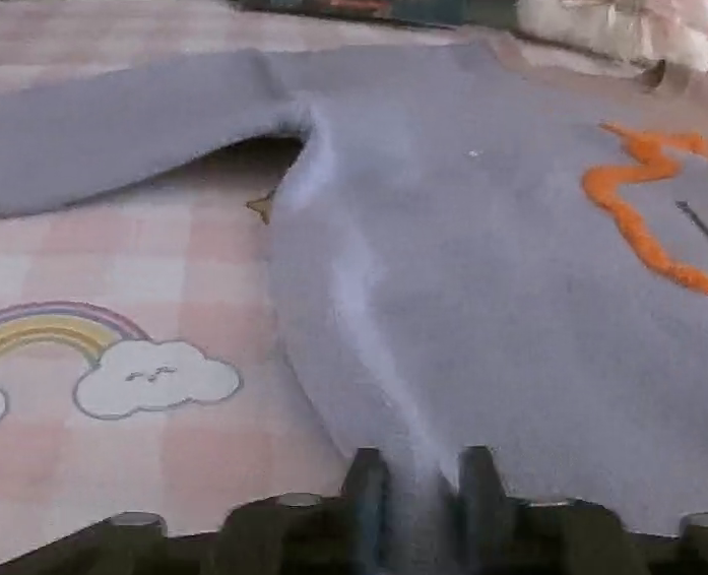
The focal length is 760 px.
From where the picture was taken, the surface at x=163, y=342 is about 0.209 m away.
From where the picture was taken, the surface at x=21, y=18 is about 0.484 m away.
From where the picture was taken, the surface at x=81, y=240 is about 0.249 m away.
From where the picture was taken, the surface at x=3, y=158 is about 0.288 m away.
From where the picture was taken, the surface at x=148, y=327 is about 0.214 m away.
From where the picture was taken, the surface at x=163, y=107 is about 0.338 m away.
